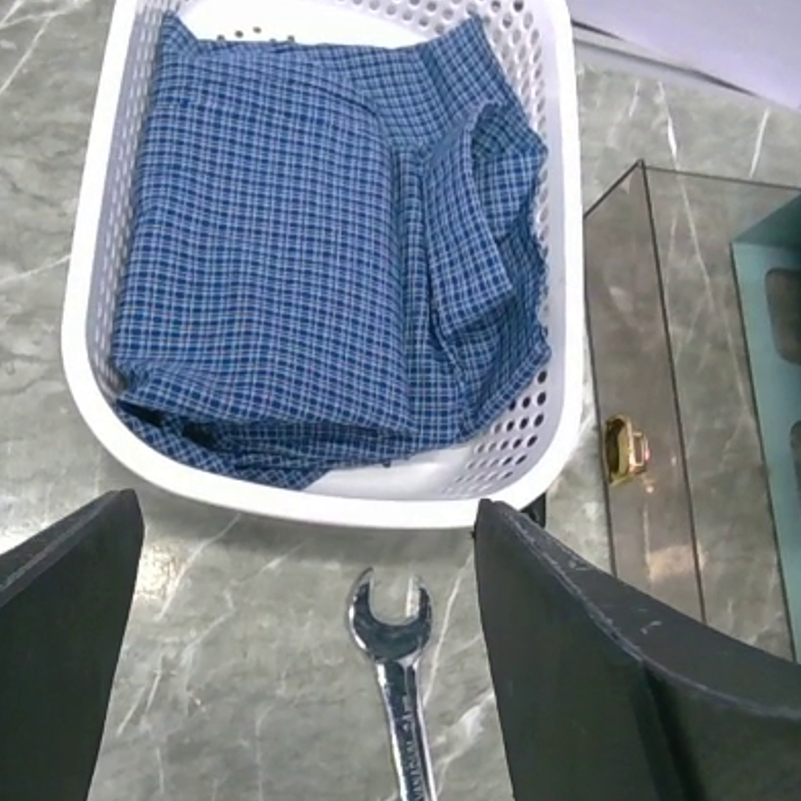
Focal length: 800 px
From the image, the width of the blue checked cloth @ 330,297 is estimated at 215 mm.
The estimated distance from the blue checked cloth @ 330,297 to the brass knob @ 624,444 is 180 mm.
